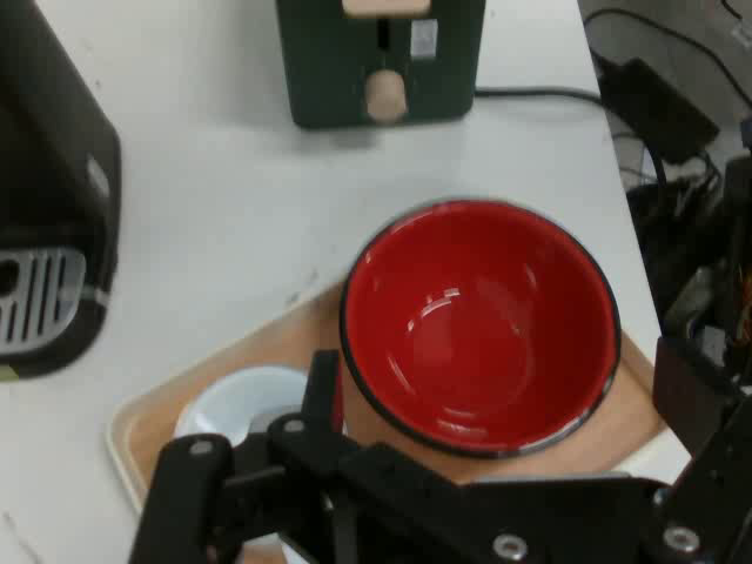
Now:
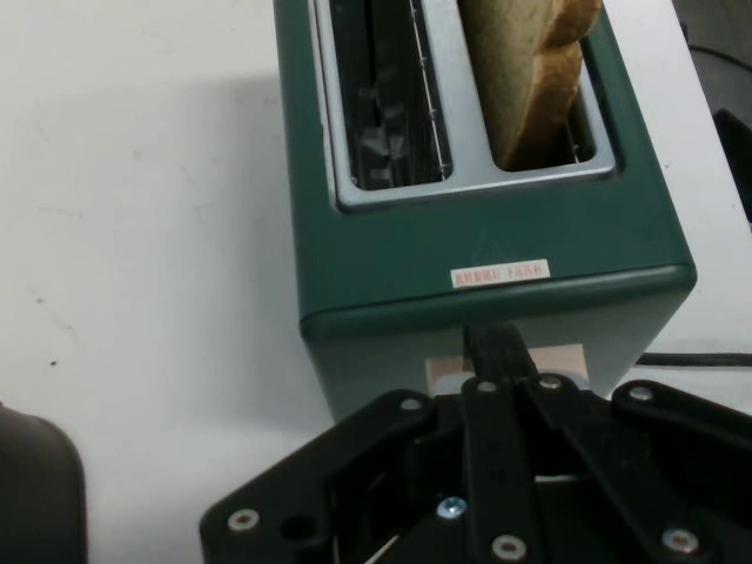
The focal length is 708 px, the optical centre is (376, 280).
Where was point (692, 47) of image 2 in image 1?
[617, 12]
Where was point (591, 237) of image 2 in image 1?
out of view
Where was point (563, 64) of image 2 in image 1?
out of view
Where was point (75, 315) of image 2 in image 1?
[116, 60]
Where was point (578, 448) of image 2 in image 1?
on the gripper
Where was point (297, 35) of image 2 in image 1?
out of view
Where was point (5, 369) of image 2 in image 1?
hidden
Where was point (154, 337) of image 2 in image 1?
[171, 74]
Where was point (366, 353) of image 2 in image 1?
out of view
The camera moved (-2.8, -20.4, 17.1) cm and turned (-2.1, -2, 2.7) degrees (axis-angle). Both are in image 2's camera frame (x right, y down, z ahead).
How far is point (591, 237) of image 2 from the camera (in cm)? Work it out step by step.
In image 1: out of view, so can't triangulate
Depth by eye ~ 22.2 cm
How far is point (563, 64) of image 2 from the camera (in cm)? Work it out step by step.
In image 1: out of view, so can't triangulate
Depth by eye ~ 23.2 cm
